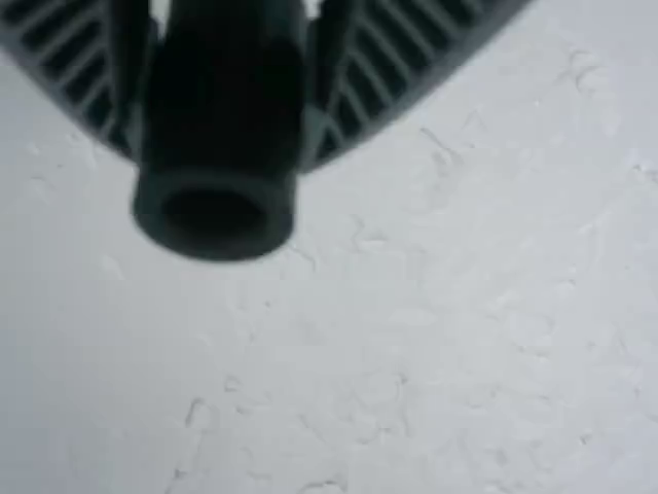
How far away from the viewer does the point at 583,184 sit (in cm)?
19.1

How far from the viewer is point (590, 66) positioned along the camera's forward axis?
191 millimetres

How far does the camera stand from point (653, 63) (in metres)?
0.184

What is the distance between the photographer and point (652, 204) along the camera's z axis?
0.603 ft

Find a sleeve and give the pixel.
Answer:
(214, 206)
